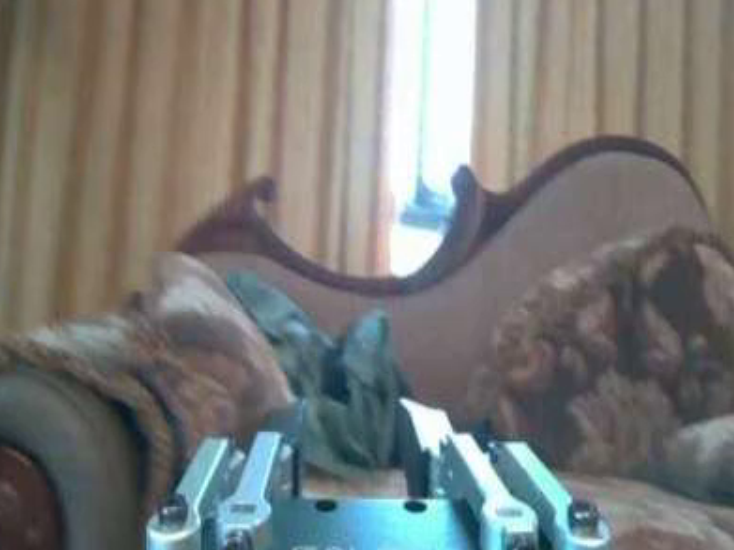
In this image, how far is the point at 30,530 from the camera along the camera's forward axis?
2.281 feet

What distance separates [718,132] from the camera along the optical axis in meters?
2.672

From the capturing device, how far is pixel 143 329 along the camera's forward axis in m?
0.819

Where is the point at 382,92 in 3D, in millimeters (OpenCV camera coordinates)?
(53, -509, 2258)

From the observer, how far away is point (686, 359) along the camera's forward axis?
5.038ft

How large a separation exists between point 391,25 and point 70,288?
1340 mm

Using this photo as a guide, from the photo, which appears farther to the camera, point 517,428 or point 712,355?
point 712,355

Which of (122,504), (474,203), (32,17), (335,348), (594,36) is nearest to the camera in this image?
(122,504)

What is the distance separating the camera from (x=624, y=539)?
33.35 inches

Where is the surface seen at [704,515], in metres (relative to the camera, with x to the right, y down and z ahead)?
(0.498, 0.265, 0.953)

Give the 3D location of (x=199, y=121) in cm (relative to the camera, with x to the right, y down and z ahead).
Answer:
(-59.7, -41.2, 212.9)

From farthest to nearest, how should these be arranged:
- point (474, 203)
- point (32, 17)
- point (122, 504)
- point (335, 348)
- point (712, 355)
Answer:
point (32, 17), point (474, 203), point (712, 355), point (335, 348), point (122, 504)

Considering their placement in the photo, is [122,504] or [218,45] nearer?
[122,504]

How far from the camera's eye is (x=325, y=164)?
7.234ft

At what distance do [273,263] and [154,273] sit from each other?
430 mm

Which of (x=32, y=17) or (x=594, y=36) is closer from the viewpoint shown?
(x=32, y=17)

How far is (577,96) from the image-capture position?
251.5 centimetres

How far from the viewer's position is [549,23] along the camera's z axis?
2489mm

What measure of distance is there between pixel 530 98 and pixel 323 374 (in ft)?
5.099

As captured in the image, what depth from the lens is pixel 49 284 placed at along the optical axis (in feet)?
6.475

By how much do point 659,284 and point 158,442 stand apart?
1.279 metres

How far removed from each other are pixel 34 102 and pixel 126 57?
0.334 meters

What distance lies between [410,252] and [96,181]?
1.132 m
